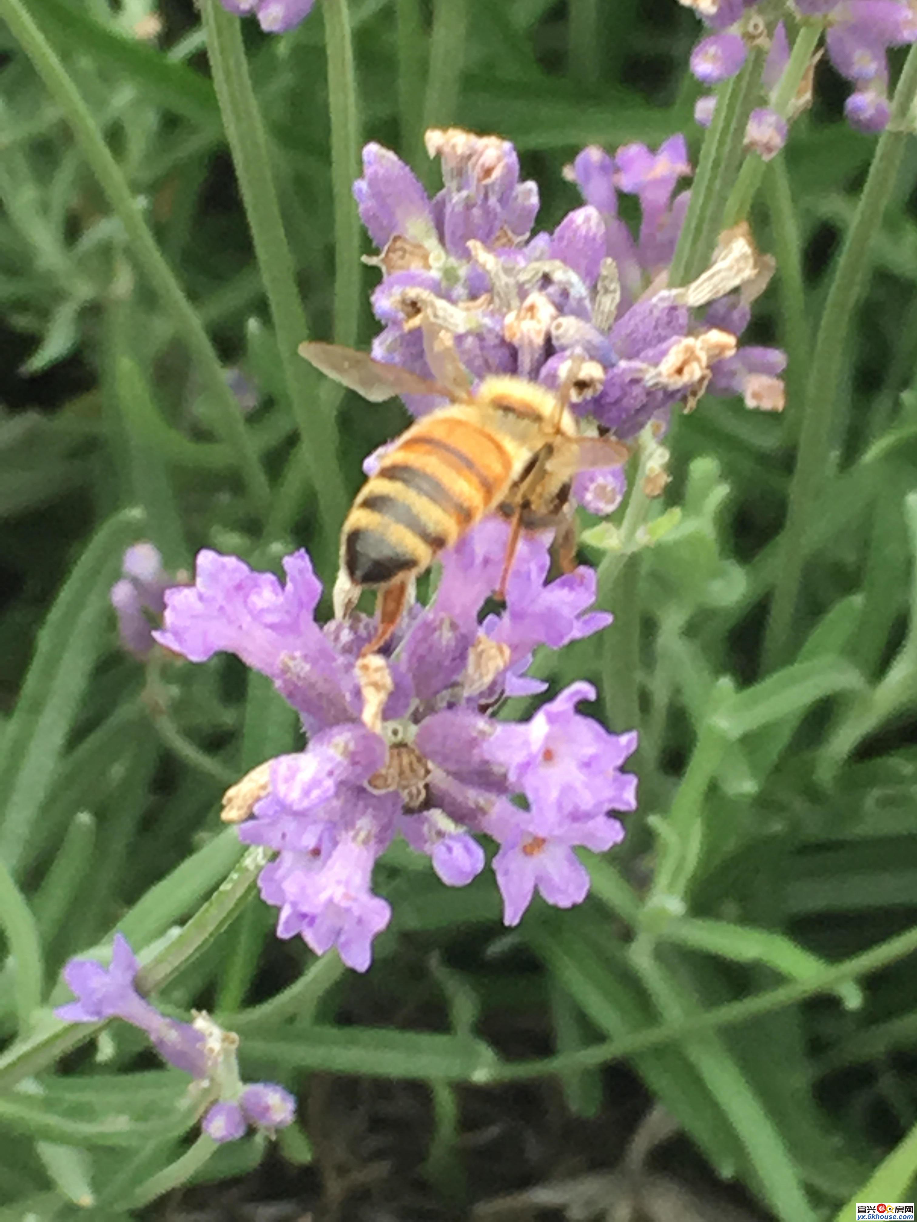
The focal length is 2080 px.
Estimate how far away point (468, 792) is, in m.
0.098
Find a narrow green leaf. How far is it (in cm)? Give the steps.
Location: (377, 1053)
Opposite edges: (245, 1046), (494, 1058)
Apparent size = √((494 - 245)² + (1058 - 1046)²) = 249 px
Physical size ≈ 1.5 cm
Depth = focal length × physical size / apparent size = 2080 × 1.5 / 249 = 12.5 cm
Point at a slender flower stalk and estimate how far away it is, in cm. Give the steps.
Location: (715, 171)
Opposite edges: (681, 284), (757, 49)
Apparent size = √((757 - 681)² + (284 - 49)²) = 247 px
Physical size ≈ 1.3 cm
Depth = focal length × physical size / apparent size = 2080 × 1.3 / 247 = 10.9 cm
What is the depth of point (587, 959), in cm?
13.5
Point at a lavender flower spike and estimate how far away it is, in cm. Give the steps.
Location: (179, 1046)
Opposite edges: (71, 961), (281, 1127)
Apparent size = √((281 - 71)² + (1127 - 961)²) = 268 px
Physical size ≈ 1.4 cm
Depth = focal length × physical size / apparent size = 2080 × 1.4 / 268 = 10.9 cm
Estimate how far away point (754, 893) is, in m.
0.140
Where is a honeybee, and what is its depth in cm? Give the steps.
Location: (455, 471)
Opposite edges: (335, 588), (577, 368)
Apparent size = √((577 - 335)² + (588 - 368)²) = 327 px
Physical size ≈ 1.5 cm
Depth = focal length × physical size / apparent size = 2080 × 1.5 / 327 = 9.5 cm
